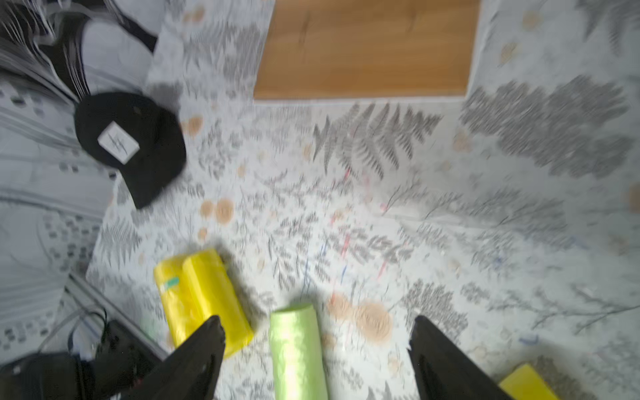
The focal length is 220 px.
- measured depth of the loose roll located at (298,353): 23.1 cm
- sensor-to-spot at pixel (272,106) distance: 34.9 cm
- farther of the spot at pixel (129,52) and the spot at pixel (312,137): the spot at pixel (129,52)
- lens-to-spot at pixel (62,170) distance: 48.1 cm
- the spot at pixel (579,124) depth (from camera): 19.9 cm
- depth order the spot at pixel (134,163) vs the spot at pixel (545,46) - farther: the spot at pixel (134,163)
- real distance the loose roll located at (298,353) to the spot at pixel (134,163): 43.0 cm
